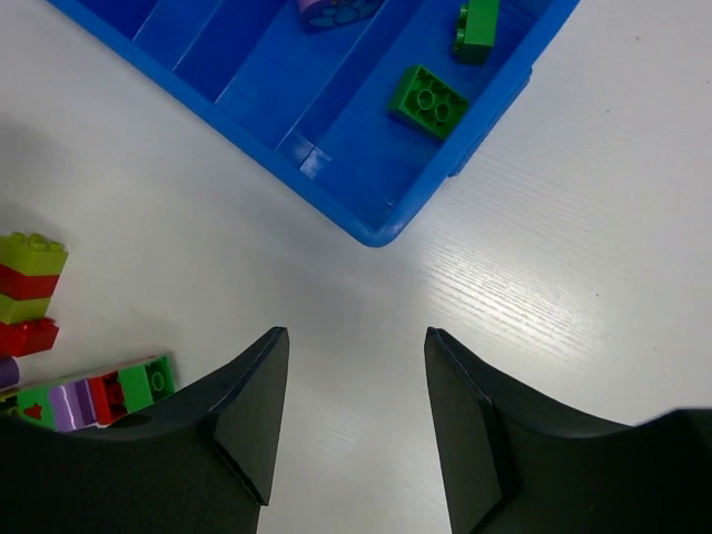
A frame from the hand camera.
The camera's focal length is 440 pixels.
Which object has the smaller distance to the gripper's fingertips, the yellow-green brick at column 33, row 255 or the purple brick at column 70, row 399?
purple brick
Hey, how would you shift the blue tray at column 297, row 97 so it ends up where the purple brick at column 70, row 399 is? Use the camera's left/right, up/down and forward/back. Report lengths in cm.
14.3 left, 21.1 down and 3.7 back
